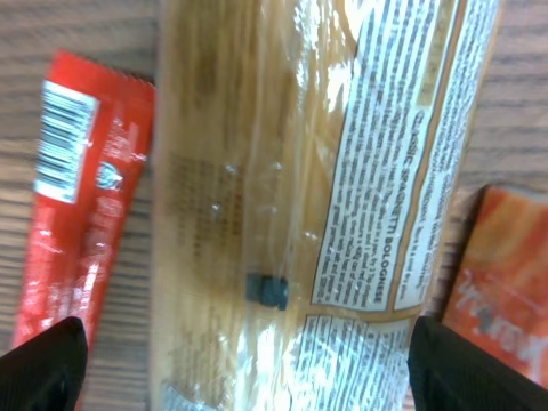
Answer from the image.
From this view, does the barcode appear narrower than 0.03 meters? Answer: yes
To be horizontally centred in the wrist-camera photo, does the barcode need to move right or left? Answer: right
